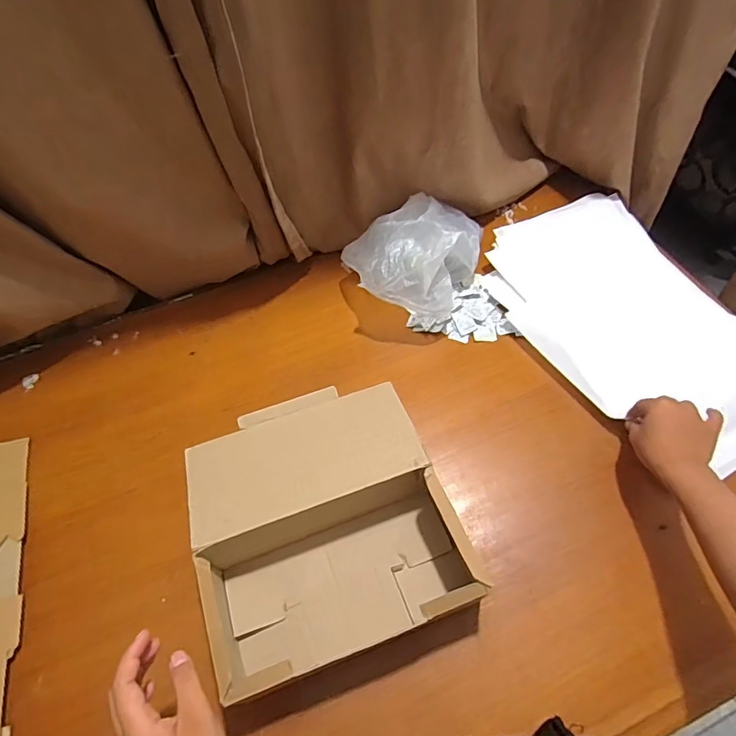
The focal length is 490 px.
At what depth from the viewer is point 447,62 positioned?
552 mm

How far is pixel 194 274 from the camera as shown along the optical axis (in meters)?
0.76

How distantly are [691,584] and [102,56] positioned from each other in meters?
0.82

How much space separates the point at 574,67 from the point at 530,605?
72.3 centimetres

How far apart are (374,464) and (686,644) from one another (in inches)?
14.77

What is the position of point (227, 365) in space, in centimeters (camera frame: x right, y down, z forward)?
(-21.5, -0.3, 74.2)

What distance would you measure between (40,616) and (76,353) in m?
0.38

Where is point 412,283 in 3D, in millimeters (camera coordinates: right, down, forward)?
(61, -118, 675)

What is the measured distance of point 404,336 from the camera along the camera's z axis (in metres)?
0.74

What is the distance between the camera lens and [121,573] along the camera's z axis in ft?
1.92

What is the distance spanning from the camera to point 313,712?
502 millimetres

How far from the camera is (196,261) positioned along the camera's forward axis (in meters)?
0.74

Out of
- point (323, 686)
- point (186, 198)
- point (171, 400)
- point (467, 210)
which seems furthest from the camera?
point (467, 210)

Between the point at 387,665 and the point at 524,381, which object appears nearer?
the point at 387,665

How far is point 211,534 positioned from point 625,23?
2.574ft

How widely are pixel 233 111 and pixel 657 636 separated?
0.72 m

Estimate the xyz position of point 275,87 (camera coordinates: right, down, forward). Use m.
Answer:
(-0.110, -0.332, 0.575)

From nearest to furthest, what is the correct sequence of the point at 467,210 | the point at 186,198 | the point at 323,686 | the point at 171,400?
1. the point at 323,686
2. the point at 186,198
3. the point at 171,400
4. the point at 467,210

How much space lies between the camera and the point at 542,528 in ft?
1.90

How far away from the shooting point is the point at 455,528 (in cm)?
49.5

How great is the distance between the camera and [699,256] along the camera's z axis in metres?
1.73

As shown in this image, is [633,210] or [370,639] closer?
[370,639]

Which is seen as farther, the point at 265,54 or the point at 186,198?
the point at 186,198
